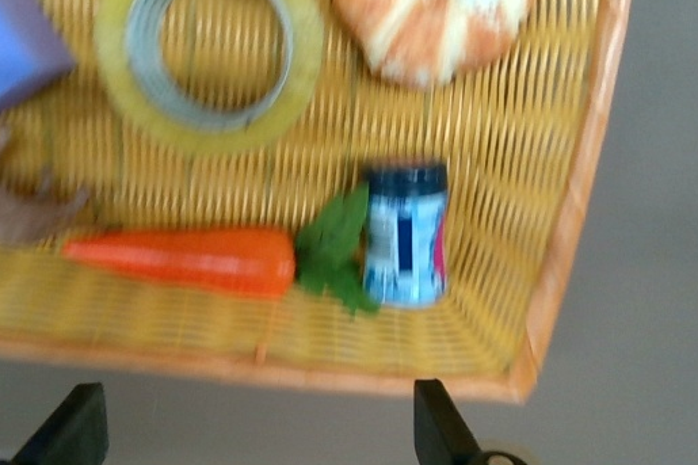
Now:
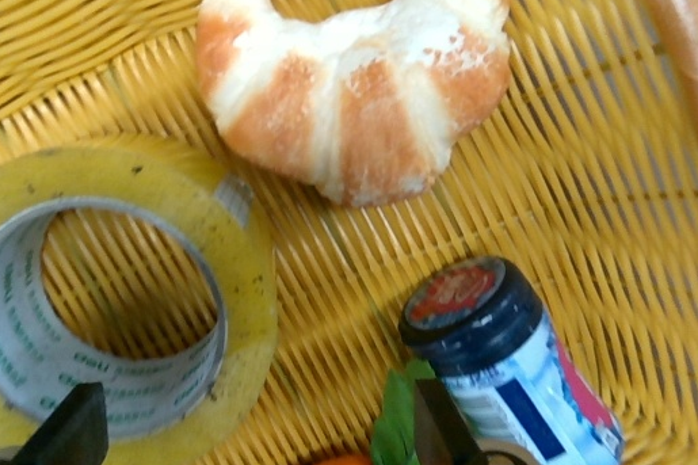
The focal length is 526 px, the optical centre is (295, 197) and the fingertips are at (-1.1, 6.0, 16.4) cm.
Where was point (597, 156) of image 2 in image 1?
[525, 128]
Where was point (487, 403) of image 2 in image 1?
[387, 224]
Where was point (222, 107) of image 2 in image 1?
out of view
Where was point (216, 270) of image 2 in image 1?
[294, 54]
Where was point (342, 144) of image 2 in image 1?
[401, 28]
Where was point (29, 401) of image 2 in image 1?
[137, 72]
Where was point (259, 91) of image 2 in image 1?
out of view
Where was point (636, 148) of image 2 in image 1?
[546, 131]
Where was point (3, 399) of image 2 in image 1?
[128, 60]
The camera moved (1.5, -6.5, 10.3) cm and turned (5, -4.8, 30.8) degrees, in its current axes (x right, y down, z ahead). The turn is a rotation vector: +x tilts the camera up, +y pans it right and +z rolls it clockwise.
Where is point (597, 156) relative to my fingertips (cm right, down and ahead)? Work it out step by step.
Same point in image 1: (525, 128)
Lens distortion: small
With the camera's turn undone = (525, 128) rotated by (-5, 4.8, -30.8) degrees = (515, 49)
Disparity in y = 49 - 156 = -107 px
Pixels from centre = 49 - 197 = -148 px
Depth = (focal length * move down - pixels from centre * move ahead) / disparity = (526 * (-6.5) - (-148) * 10.3) / (-107) = (-3419 - (-1524.4)) / (-107) = -1894.6 / (-107) = 17.7 cm
Right of the camera = (x - centre x) * depth / focal length = (597 - 295) * 17.7 / 526 = 10.2 cm
Down from the camera = (y - centre y) * depth / focal length = (156 - 197) * 17.7 / 526 = -1.4 cm
From the fingertips = (right, down, depth) - fingertips = (10.2, -1.4, 17.7) - (-1.1, 6.0, 16.4) = (11.3, -7.4, 1.3) cm
Between the fingers? no
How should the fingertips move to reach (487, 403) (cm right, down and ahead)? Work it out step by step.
Same point in image 1: (387, 224)
Lens distortion: small
With the camera's turn undone = (387, 224) rotated by (-5, 4.8, -30.8) degrees = (445, 205)
Disparity in y = 205 - 403 = -198 px
Pixels from centre = 205 - 197 = 8 px
Depth = (focal length * move down - pixels from centre * move ahead) / disparity = (526 * (-6.5) - 8 * 10.3) / (-198) = (-3419 - 82.4) / (-198) = -3501.4 / (-198) = 17.7 cm
Right of the camera = (x - centre x) * depth / focal length = (487 - 295) * 17.7 / 526 = 6.5 cm
Down from the camera = (y - centre y) * depth / focal length = (403 - 197) * 17.7 / 526 = 6.9 cm
From the fingertips = (right, down, depth) - fingertips = (6.5, 6.9, 17.7) - (-1.1, 6.0, 16.4) = (7.6, 0.9, 1.3) cm
Between the fingers? no
